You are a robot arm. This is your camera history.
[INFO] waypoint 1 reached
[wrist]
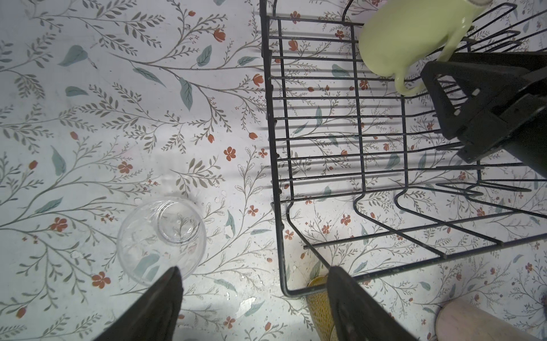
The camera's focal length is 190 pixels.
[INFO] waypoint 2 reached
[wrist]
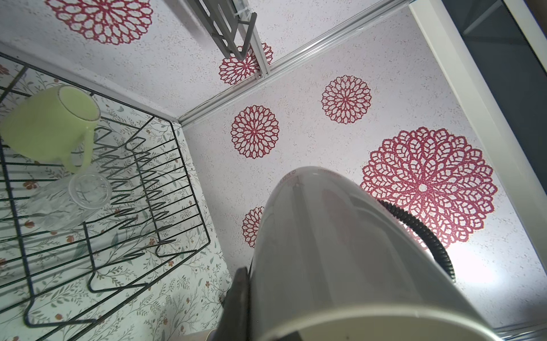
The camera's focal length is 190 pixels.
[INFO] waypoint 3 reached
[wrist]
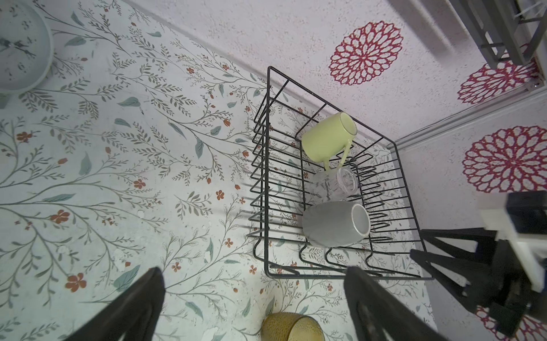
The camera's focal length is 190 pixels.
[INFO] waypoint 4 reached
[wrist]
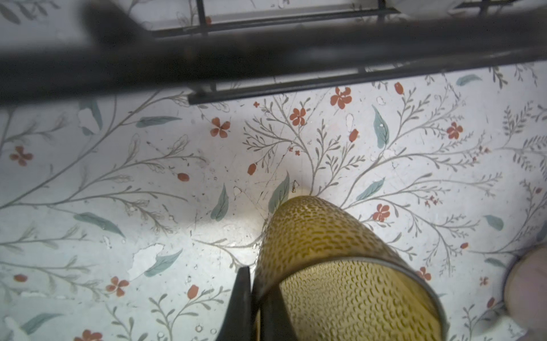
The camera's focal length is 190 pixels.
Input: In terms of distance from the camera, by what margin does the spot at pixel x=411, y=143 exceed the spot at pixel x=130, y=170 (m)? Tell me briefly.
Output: 0.021 m farther.
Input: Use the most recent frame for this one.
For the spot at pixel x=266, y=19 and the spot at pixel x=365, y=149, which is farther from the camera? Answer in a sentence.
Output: The farther one is the spot at pixel x=365, y=149.
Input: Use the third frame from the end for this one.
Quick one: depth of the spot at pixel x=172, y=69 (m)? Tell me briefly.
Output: About 0.560 m.
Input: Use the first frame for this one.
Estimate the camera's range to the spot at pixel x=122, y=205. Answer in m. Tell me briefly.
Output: Roughly 0.229 m.
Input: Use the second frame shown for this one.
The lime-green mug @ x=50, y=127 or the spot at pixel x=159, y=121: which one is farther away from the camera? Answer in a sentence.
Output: It's the spot at pixel x=159, y=121.
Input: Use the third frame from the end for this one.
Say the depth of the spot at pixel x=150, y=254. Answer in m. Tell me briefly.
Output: 0.436 m from the camera.
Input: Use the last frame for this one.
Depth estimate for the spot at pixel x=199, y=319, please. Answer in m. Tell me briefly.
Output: Around 0.150 m.
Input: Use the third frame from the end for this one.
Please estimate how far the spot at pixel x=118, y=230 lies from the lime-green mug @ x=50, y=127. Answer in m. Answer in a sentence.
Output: That's roughly 0.219 m.
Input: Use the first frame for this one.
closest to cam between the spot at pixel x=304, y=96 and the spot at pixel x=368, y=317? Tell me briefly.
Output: The spot at pixel x=368, y=317, by the look of it.
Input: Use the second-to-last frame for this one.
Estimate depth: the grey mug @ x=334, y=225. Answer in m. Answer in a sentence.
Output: The camera is 0.342 m from the grey mug @ x=334, y=225.
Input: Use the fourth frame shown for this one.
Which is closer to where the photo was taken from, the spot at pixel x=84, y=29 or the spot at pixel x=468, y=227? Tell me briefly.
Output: The spot at pixel x=84, y=29, I think.
